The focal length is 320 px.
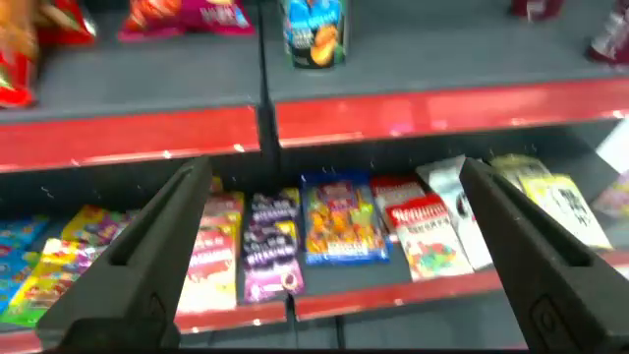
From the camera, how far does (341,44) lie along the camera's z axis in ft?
1.034

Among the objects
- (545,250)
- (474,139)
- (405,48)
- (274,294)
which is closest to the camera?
(545,250)

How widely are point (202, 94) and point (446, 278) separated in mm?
556

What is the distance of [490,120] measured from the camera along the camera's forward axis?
314mm

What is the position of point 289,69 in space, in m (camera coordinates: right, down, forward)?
(-0.028, -0.116, 0.324)

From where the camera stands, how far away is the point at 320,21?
0.292 m

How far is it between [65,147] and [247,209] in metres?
0.451

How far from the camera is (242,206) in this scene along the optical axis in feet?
2.334

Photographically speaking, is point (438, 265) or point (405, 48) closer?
point (405, 48)

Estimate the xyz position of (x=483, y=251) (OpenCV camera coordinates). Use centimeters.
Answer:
(33.5, 13.7, 64.2)

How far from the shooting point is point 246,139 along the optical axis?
29.0 centimetres

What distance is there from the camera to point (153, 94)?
0.292 meters

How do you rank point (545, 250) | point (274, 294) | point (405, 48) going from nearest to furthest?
1. point (545, 250)
2. point (405, 48)
3. point (274, 294)

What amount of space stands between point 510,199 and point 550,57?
0.334m

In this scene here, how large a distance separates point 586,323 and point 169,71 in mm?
370

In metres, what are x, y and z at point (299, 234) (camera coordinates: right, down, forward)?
(-0.037, 0.107, 0.665)

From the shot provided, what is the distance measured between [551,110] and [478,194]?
28.3 cm

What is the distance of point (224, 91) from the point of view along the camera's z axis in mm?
291

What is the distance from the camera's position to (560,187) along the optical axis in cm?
75.3

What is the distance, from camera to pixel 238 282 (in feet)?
1.962

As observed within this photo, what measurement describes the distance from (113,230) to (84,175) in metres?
0.131

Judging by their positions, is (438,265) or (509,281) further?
(438,265)

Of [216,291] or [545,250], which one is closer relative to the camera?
[545,250]
